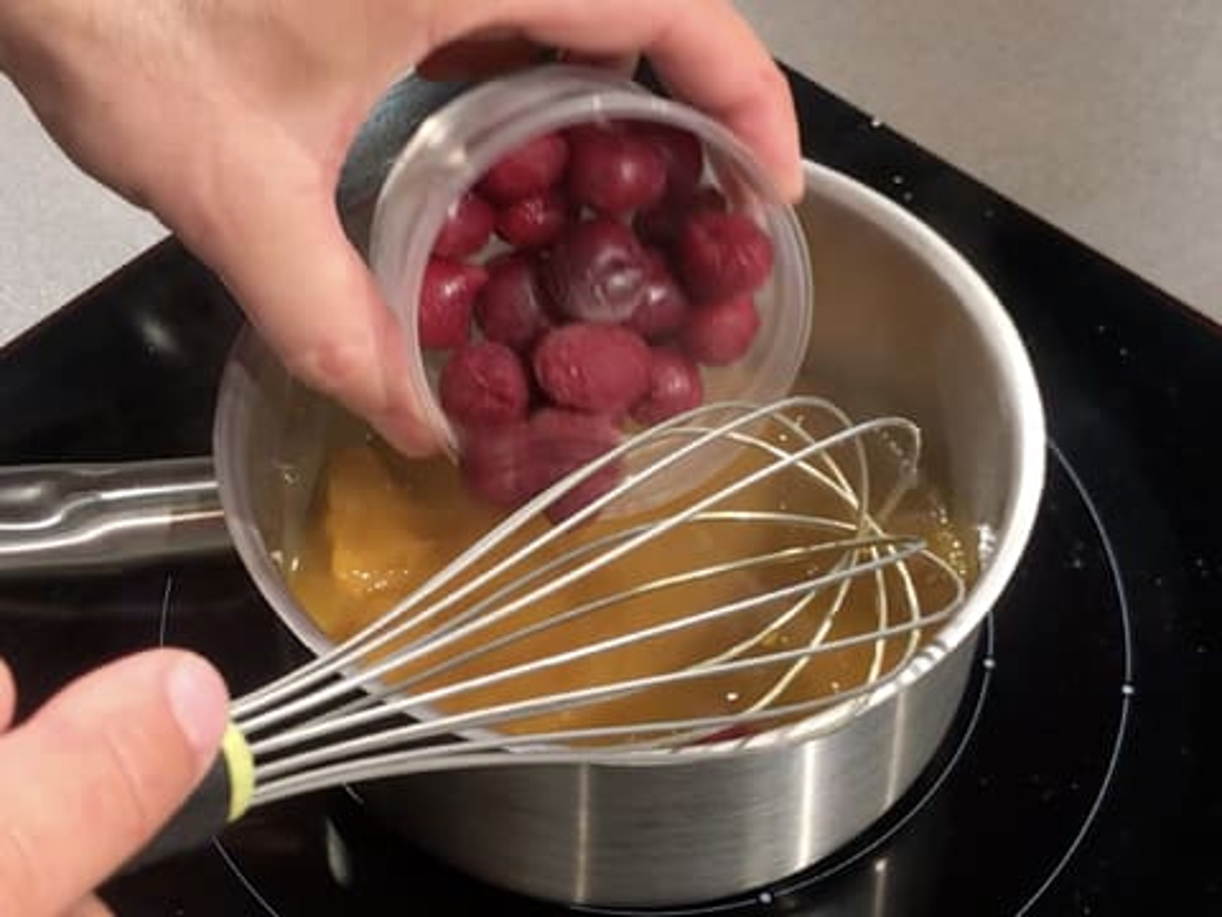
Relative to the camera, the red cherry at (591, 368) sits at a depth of forty-two centimetres.
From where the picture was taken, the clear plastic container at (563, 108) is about forty-one centimetres away.
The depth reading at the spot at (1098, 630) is forty-five centimetres.
